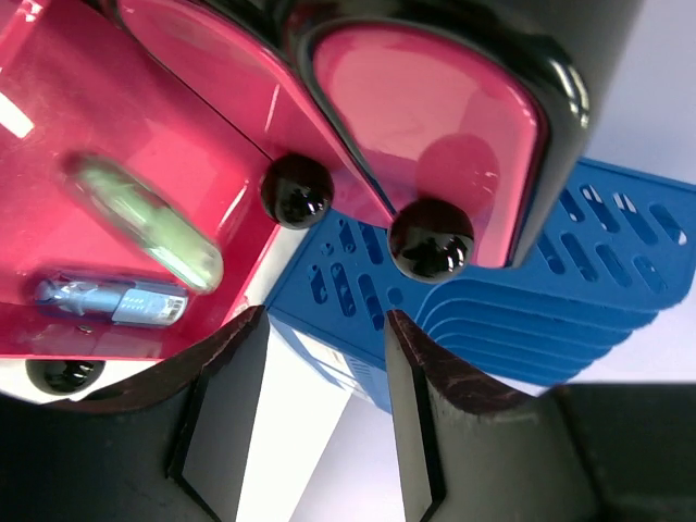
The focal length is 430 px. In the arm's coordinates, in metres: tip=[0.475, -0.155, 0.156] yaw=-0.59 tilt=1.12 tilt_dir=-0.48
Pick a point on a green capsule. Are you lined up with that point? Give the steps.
Green capsule: at (147, 223)
Where the gripper would land if lowered vertically: (72, 214)
Gap right in the image ≈ 0.016 m
Gap up in the image ≈ -0.008 m
Image right, in the arm's axes = (cos(yaw), sin(yaw)) = (cos(-0.59), sin(-0.59)) = (0.831, -0.556)
Image up, in the arm's axes = (-sin(yaw), cos(yaw)) = (0.556, 0.831)
Move = gap right × image right + gap up × image up = 0.016 × (0.831, -0.556) + (-0.008) × (0.556, 0.831) = (0.009, -0.016) m
Target = tip + move = (0.475, -0.155) + (0.009, -0.016) = (0.484, -0.171) m
Distance to move = √(0.009² + (-0.016)²) = 0.018 m
Lined up (within 0.02 m)? 0.018 < 0.02, so yes
